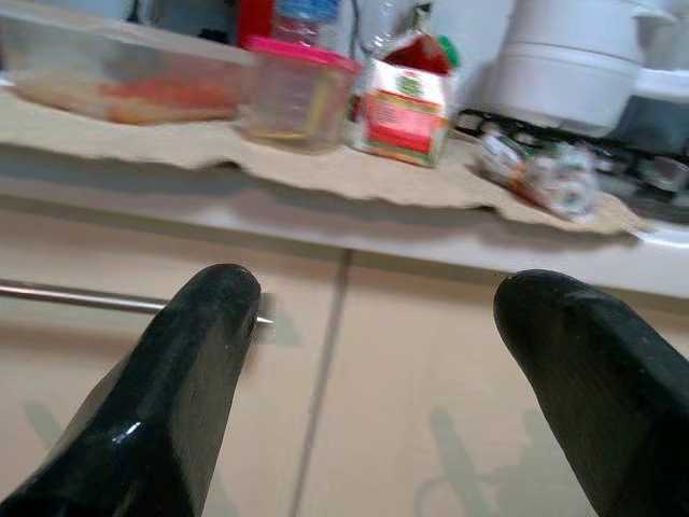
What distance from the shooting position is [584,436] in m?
0.074

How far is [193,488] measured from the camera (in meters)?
0.067

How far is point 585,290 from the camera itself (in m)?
0.079

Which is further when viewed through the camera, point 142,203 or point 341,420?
point 341,420

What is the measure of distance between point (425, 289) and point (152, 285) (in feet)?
0.604

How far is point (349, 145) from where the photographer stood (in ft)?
1.169

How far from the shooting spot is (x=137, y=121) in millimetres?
300

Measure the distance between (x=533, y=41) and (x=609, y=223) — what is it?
42.4 centimetres

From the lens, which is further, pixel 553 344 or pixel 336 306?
pixel 336 306

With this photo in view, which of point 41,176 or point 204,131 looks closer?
point 41,176

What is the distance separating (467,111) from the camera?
22.00 inches

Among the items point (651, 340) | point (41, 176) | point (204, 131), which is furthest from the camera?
point (204, 131)

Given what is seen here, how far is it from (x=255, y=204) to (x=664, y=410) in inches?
9.18

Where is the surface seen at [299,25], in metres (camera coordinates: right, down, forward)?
(-0.042, -0.228, 0.427)

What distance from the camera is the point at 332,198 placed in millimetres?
264

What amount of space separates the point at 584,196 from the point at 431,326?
132 millimetres

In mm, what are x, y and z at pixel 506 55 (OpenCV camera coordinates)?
(237, -289, 620)

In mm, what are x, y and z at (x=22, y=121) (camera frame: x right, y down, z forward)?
(-189, -80, 255)

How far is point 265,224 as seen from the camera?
271 mm

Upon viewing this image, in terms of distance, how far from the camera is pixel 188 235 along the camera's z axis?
0.268 meters

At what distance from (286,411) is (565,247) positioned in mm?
241

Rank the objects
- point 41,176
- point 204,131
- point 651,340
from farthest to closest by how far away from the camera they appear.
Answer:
point 204,131, point 41,176, point 651,340

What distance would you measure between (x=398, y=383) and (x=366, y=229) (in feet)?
0.444
